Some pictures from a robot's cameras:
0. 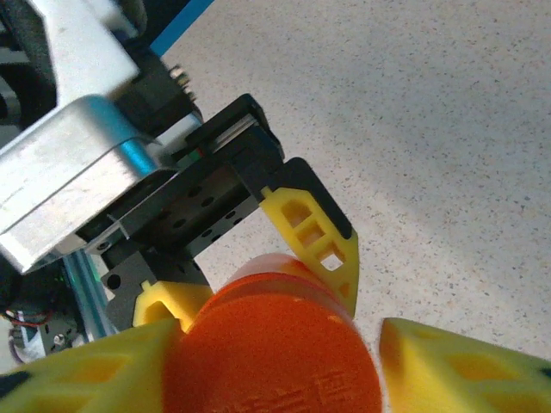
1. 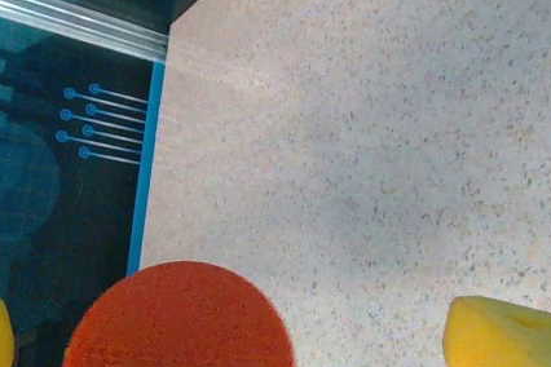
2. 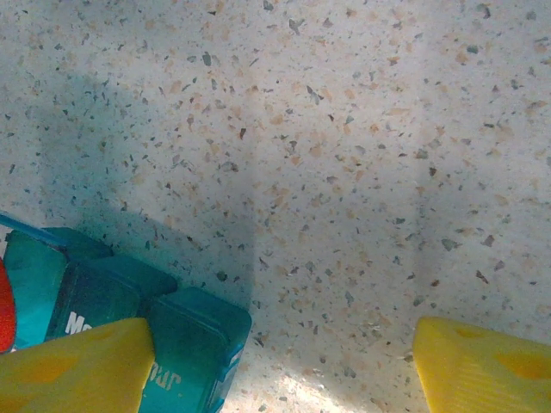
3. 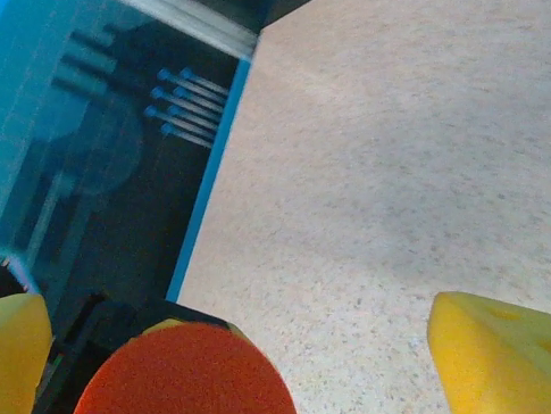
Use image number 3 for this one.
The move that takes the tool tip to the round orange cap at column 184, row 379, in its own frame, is 12 mm left, 19 mm down and 1 mm back.
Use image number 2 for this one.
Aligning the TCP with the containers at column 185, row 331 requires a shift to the left.
